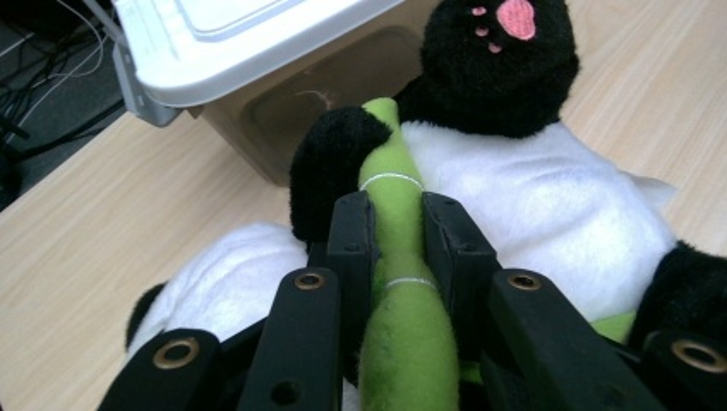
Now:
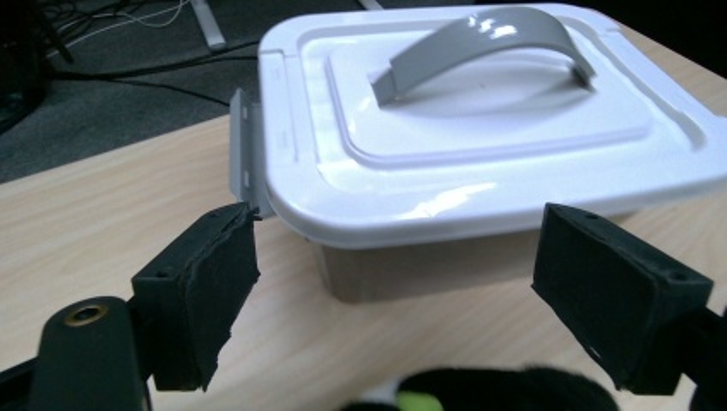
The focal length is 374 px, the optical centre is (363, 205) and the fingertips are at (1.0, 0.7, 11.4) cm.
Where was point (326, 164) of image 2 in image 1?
[182, 53]
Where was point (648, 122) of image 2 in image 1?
out of view
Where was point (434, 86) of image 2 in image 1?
out of view
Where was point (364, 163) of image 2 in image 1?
[210, 40]
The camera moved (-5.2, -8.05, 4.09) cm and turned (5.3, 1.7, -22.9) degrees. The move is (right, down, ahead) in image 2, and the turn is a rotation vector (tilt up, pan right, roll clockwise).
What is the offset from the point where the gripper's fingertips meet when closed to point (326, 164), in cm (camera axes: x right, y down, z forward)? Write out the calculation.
Same point in image 1: (182, 53)
Lens distortion: small
With the camera's turn undone = (182, 53) rotated by (-5.3, -1.7, 22.9) degrees = (241, 32)
Parallax in y = 32 - 164 = -132 px
Pixels from centre = 32 - 205 = -173 px
Depth = (focal length · move down - pixels from centre · move ahead) / parallax = (374 · (-8.05) - (-173) · 4.09) / (-132) = (-3010.7 - (-707.57)) / (-132) = -2303.13 / (-132) = 17.4 cm
Right of the camera = (x - centre x) · depth / focal length = (326 - 363) · 17.4 / 374 = -1.7 cm
Down from the camera = (y - centre y) · depth / focal length = (164 - 205) · 17.4 / 374 = -1.9 cm
Offset = (right, down, depth) - fingertips = (-1.7, -1.9, 17.4) - (1.0, 0.7, 11.4) = (-2.7, -2.6, 6.0) cm
Between the fingers? no
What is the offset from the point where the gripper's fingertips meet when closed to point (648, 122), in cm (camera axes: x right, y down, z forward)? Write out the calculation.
Same point in image 1: out of view, so can't triangulate
Depth by eye ≈ 19.2 cm
Right of the camera ≈ 14.8 cm
Down from the camera ≈ -4.3 cm
Offset = (right, down, depth) - fingertips = (14.8, -4.3, 19.2) - (1.0, 0.7, 11.4) = (13.8, -5.0, 7.8) cm
Between the fingers? no
